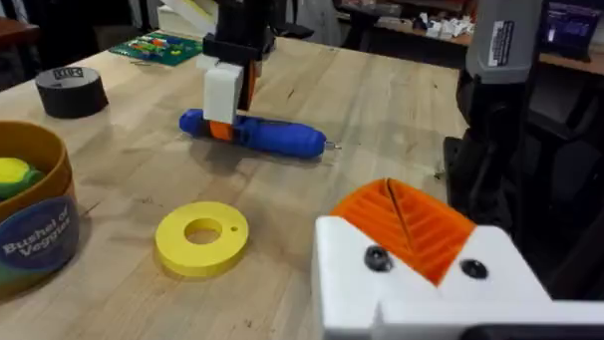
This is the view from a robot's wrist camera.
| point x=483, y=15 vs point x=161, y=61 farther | point x=161, y=61 |
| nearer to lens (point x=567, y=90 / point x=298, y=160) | point x=298, y=160 |
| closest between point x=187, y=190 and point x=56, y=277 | point x=56, y=277 |
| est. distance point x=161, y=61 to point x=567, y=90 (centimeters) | 177.0 |
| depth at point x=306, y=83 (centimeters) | 72.5 |
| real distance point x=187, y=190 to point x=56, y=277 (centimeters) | 15.4 |
